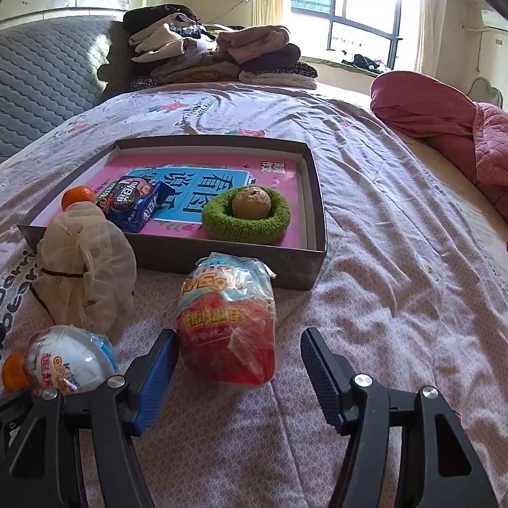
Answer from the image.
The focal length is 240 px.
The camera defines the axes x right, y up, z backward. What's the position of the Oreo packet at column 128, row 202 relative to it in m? (-0.101, 0.060, -0.195)
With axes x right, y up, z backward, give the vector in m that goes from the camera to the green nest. (-0.017, 0.037, -0.179)
